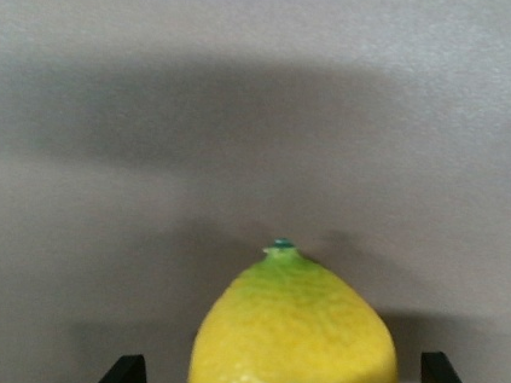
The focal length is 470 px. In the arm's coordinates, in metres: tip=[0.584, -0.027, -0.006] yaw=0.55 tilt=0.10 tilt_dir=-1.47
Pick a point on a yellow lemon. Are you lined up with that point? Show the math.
Yellow lemon: at (291, 370)
Spot straight below the gripper: (284, 359)
Gap right in the image: about 0.008 m
Gap up in the image: about 0.026 m (as if seen from straight overhead; perspective puts the point's pixel below the landing spot)
Image right, in the arm's axes = (cos(yaw), sin(yaw)) = (cos(0.55), sin(0.55)) = (0.853, 0.523)
Image up, in the arm's axes = (-sin(yaw), cos(yaw)) = (-0.523, 0.853)
Move = gap right * image right + gap up * image up = 0.008 * (0.853, 0.523) + 0.026 * (-0.523, 0.853) = (-0.007, 0.026) m
New position = tip + move = (0.584, -0.027) + (-0.007, 0.026) = (0.577, -0.001) m
Distance to move = sqrt((-0.007)^2 + 0.026^2) = 0.027 m
Lined up (within 0.02 m)? 0.027 >= 0.02, so no
